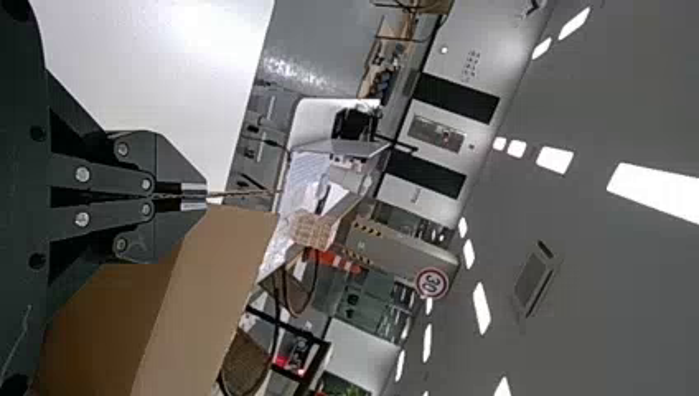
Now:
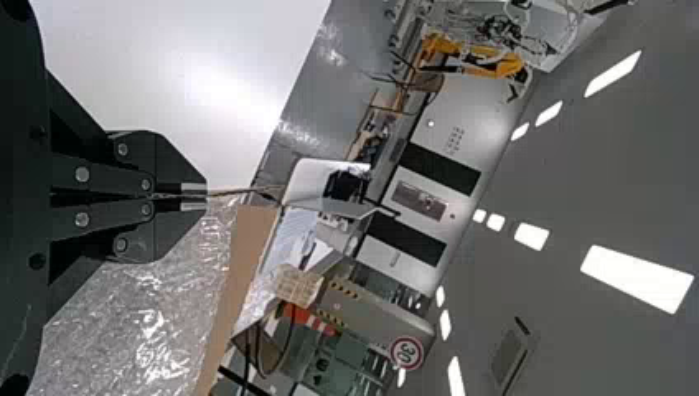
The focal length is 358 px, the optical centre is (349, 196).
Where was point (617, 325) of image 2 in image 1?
[644, 242]
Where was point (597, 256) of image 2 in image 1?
[625, 174]
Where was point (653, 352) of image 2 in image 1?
[681, 265]
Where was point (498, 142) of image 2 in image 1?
[518, 63]
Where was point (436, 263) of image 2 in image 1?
[456, 195]
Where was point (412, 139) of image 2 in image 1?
[425, 69]
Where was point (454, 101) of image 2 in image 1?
[467, 22]
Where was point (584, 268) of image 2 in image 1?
[610, 187]
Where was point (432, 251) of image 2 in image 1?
[453, 184]
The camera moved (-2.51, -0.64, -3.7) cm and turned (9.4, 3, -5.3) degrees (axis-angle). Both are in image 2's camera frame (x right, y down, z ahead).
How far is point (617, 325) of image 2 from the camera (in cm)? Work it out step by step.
Same point in image 1: (644, 242)
Lens distortion: small
With the camera's turn undone = (644, 242) rotated by (-9.4, -3, 5.3) degrees = (617, 327)
Shift in y = 327 - 325 = 2 px, too small to triangulate
Depth ~ 253.3 cm
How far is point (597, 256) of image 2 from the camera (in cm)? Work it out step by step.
Same point in image 1: (625, 174)
Lens distortion: small
With the camera's turn undone = (625, 174) rotated by (-9.4, -3, 5.3) degrees = (597, 257)
Shift in y = 257 - 256 = 1 px, too small to triangulate
Depth ~ 312.3 cm
